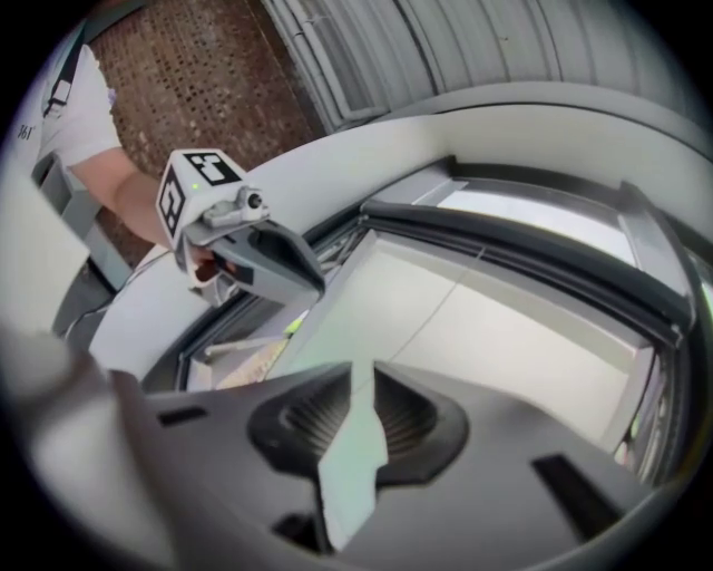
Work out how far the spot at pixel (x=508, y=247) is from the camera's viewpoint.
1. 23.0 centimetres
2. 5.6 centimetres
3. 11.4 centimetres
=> 1
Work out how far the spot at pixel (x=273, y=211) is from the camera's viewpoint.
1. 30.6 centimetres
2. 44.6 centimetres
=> 2
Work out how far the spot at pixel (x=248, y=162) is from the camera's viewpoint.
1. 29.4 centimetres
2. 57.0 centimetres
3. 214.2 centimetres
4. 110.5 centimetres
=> 4
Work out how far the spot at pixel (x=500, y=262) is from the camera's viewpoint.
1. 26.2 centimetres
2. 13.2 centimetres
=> 1
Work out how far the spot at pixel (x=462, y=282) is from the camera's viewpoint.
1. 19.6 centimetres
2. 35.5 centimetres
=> 2
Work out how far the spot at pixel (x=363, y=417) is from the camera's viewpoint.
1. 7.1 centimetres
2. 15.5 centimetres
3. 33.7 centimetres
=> 3
